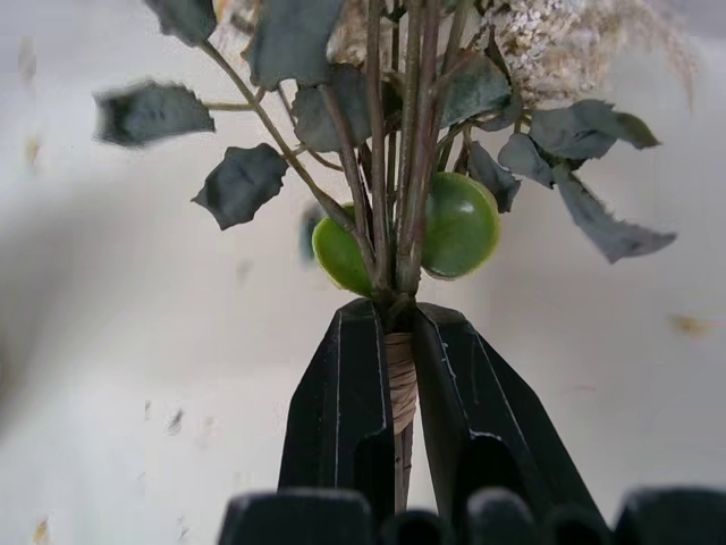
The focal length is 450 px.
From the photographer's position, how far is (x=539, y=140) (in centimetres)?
11.9

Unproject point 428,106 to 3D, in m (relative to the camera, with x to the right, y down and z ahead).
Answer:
(0.014, -0.033, 0.090)

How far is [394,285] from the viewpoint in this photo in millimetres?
100

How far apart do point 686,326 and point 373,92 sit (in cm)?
15.3

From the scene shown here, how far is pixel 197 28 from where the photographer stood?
111 mm

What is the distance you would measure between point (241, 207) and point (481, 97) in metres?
0.063

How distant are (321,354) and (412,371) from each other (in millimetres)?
28

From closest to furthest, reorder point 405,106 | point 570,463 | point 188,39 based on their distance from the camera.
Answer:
point 570,463 → point 405,106 → point 188,39

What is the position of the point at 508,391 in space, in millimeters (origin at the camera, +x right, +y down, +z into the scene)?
(23, 18, 67)

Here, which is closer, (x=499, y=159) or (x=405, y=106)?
(x=405, y=106)

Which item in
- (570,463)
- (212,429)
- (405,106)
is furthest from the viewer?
(212,429)

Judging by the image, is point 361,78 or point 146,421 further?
point 146,421

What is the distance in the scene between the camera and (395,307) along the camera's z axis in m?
0.099

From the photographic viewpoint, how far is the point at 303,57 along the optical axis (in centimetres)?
9.0

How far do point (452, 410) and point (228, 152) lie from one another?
0.291 ft

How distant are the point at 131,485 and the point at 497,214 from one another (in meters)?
0.178

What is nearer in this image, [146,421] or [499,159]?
[499,159]

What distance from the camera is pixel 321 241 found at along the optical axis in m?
0.111

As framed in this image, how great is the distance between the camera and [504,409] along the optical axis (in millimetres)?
64

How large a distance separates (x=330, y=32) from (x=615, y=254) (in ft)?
0.308

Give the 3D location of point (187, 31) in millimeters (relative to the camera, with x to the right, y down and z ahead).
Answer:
(-43, -60, 111)

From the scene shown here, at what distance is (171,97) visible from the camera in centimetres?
10.9

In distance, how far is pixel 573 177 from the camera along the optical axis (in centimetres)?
12.3
